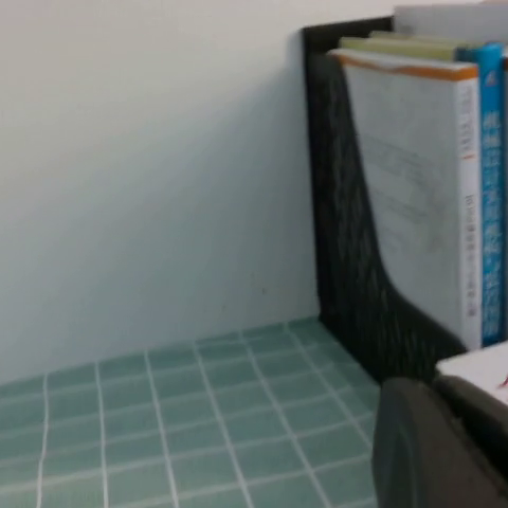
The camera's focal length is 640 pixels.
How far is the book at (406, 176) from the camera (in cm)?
44.3
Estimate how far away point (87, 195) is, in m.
0.571
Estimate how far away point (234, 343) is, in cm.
64.5
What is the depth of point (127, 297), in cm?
62.0
